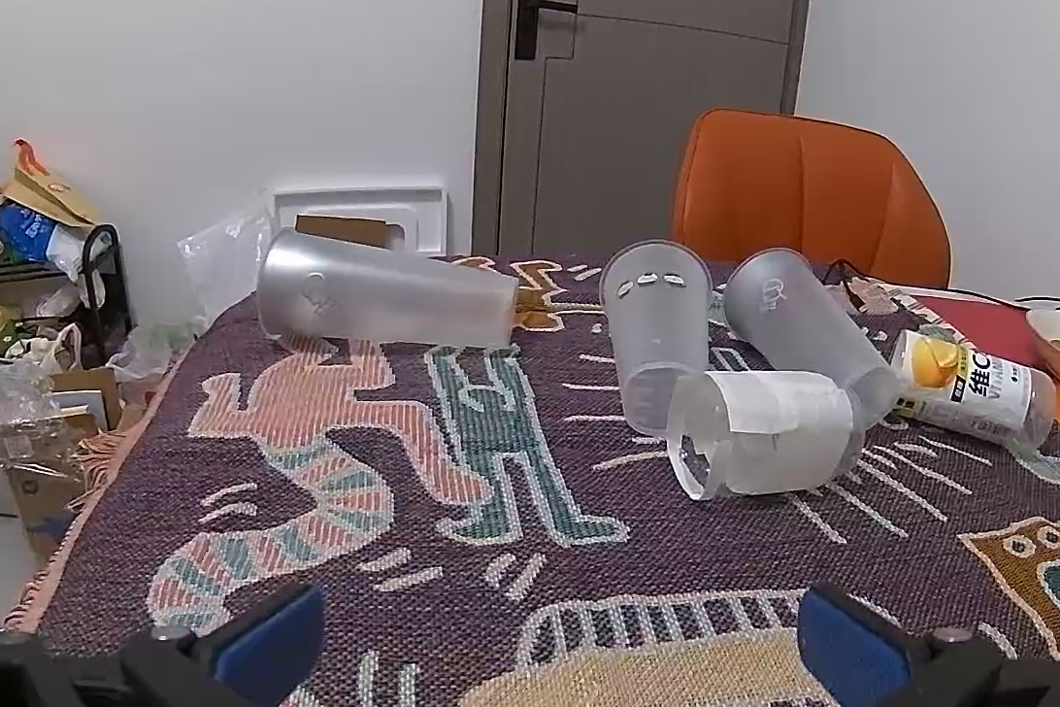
Prompt: Does the plain frosted cup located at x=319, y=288 measure wider than 3 centimetres?
Response: Yes

Prompt: Keeping the camera still, which direction would the plain frosted cup have to move to be centred left-to-right in the image? Answer left or right.
Response: Right

Prompt: Which way must the plain frosted cup move to reach the patterned cloth located at x=535, y=609, left or right?
Response: Right

Prompt: If the patterned cloth located at x=535, y=609 stays put, does the plain frosted cup need a nudge closer to the camera or farther from the camera to meet it?
Response: Closer

Prompt: To reach the plain frosted cup in this image, which way should the patterned cloth located at x=535, y=609 go vertically?
Response: Up

